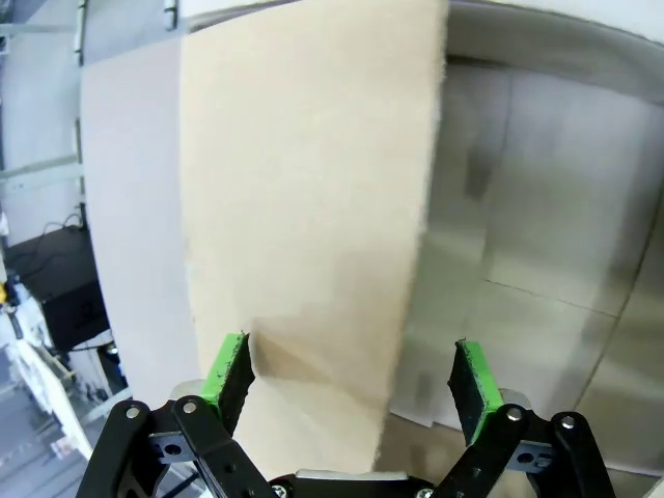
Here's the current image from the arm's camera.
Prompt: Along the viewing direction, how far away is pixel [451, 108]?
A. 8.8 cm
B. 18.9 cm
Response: B. 18.9 cm

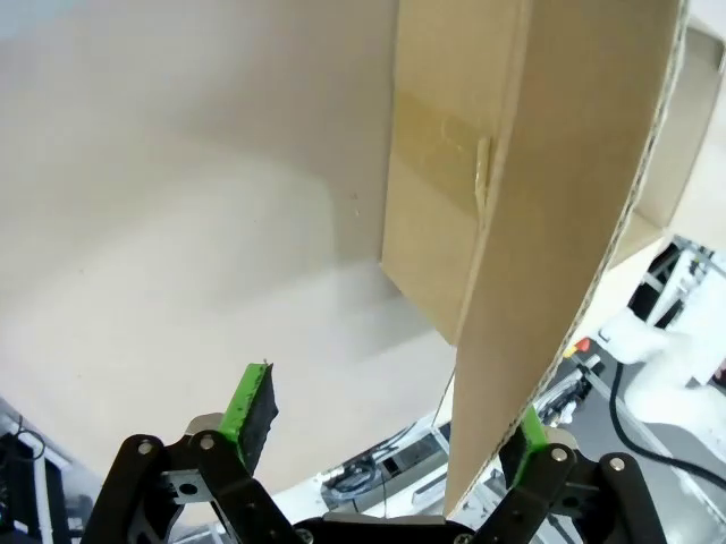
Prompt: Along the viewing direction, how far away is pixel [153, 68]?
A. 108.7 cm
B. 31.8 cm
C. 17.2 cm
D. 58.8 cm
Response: C. 17.2 cm

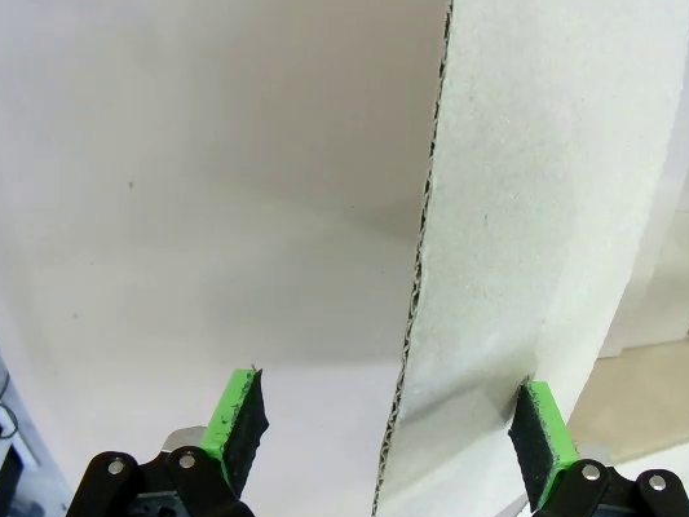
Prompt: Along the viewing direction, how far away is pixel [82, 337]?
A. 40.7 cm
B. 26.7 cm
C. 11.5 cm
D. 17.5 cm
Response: B. 26.7 cm

